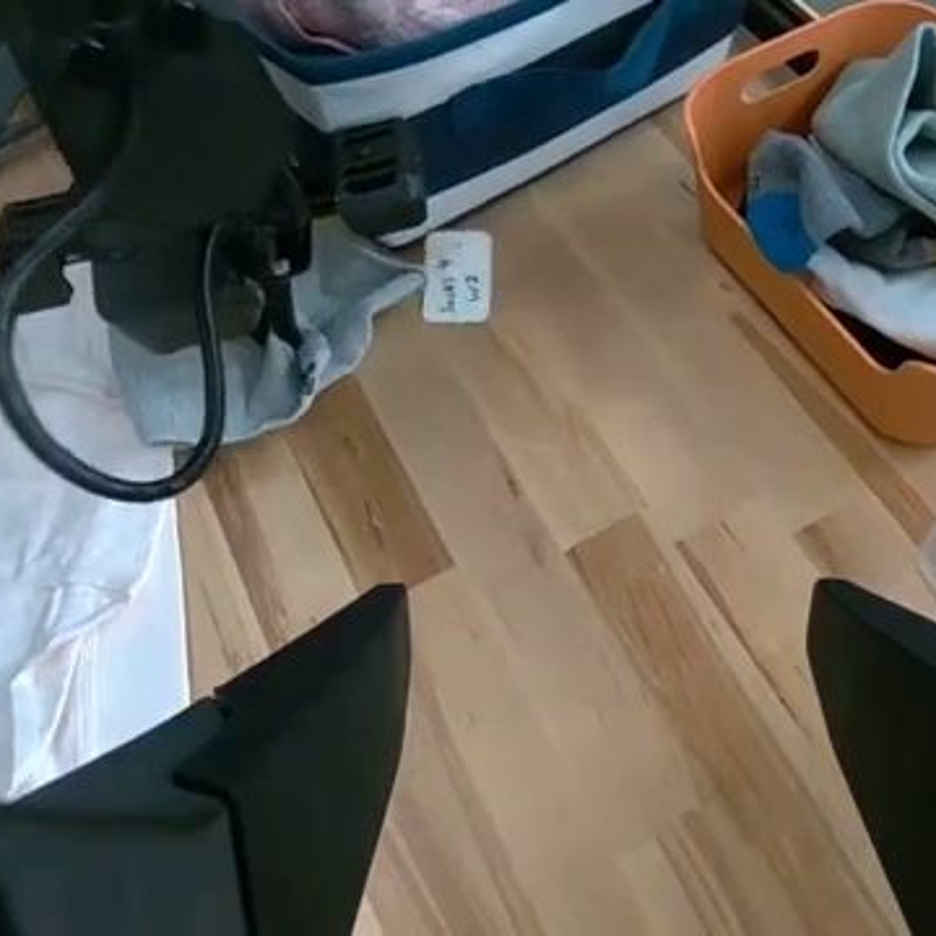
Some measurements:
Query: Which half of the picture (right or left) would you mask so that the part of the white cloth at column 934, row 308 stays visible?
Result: left
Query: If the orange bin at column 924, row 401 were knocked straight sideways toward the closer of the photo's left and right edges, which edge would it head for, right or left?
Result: right
